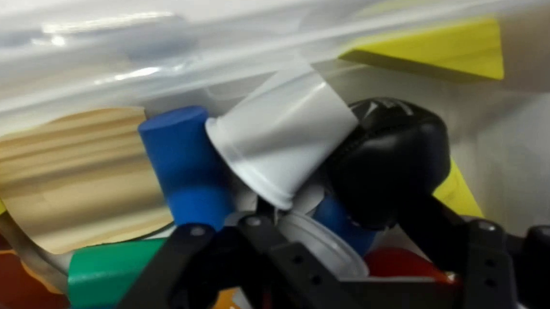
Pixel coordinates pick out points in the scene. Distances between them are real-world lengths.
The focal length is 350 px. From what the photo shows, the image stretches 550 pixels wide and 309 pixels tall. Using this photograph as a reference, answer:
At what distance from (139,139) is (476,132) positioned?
0.165m

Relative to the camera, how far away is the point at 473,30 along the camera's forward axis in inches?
5.52

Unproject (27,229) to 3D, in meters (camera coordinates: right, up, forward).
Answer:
(-0.119, -0.036, 0.169)

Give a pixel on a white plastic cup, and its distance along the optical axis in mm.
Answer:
(283, 129), 132 mm

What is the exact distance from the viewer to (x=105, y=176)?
167 millimetres

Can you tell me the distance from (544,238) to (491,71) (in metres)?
0.069

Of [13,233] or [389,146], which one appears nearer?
[389,146]

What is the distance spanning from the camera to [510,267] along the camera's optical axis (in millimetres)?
92

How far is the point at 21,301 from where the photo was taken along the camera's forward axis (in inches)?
6.83

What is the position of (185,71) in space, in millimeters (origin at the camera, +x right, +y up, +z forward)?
(-40, 37, 159)

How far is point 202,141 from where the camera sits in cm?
14.5

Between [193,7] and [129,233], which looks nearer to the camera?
[193,7]

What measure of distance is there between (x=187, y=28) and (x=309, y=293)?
12.3 cm

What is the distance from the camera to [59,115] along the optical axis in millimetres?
158

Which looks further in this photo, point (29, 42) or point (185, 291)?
point (29, 42)

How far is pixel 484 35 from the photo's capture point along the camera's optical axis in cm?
14.1

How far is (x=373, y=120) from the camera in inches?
5.57

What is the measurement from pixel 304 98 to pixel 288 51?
39mm
